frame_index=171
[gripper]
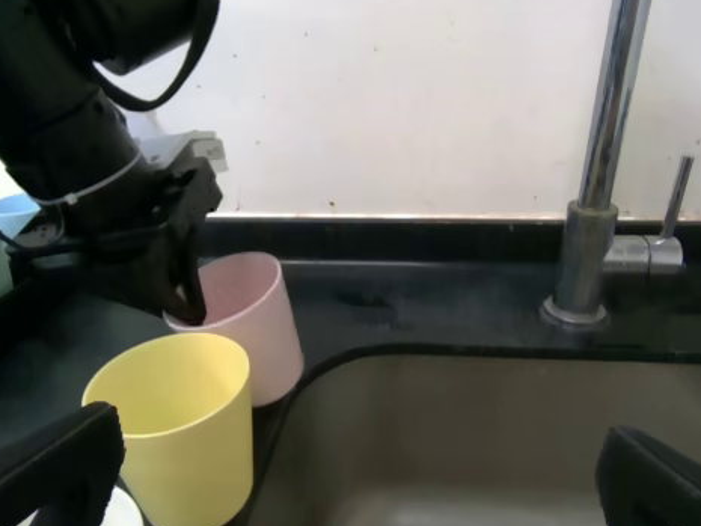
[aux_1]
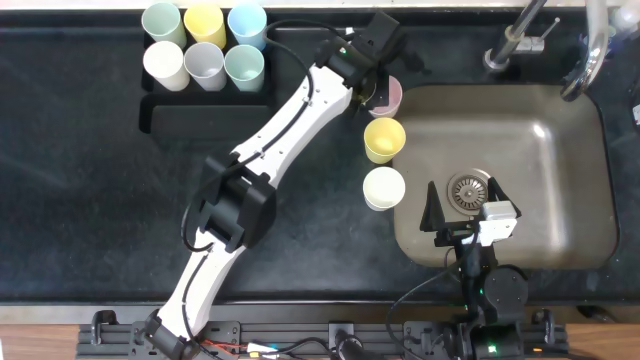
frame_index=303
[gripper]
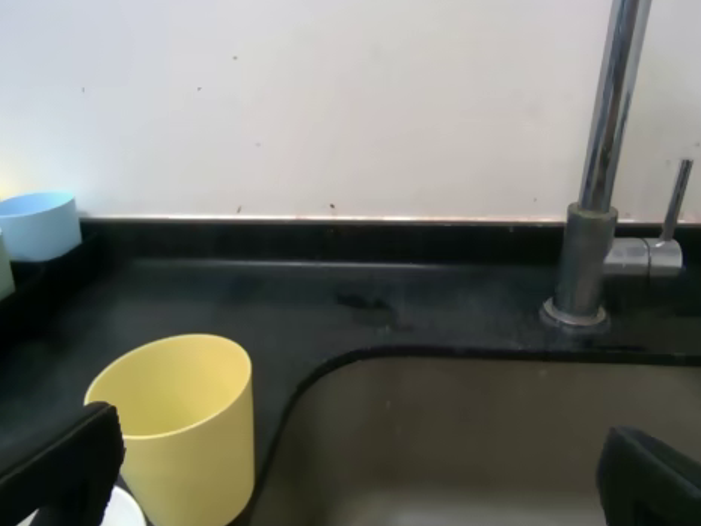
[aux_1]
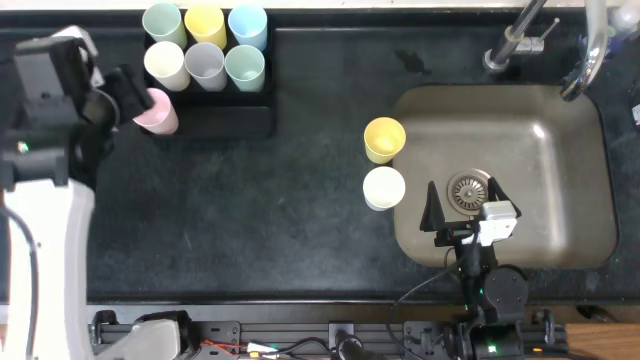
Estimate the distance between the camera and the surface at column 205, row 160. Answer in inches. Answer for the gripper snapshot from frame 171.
I'd estimate 10.9 inches.
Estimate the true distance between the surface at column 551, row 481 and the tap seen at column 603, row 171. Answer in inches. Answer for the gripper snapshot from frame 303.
It's about 9.7 inches.
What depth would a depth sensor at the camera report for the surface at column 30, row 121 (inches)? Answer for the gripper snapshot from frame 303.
It's about 20.9 inches away.
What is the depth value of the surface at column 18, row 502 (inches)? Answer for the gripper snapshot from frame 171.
2.7 inches, roughly.
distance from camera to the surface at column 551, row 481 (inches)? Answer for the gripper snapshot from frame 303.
I'd say 14.7 inches.
